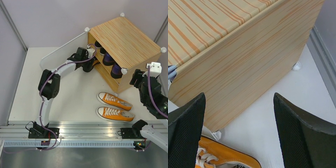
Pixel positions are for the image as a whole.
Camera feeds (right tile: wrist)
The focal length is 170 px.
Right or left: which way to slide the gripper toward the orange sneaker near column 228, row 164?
left
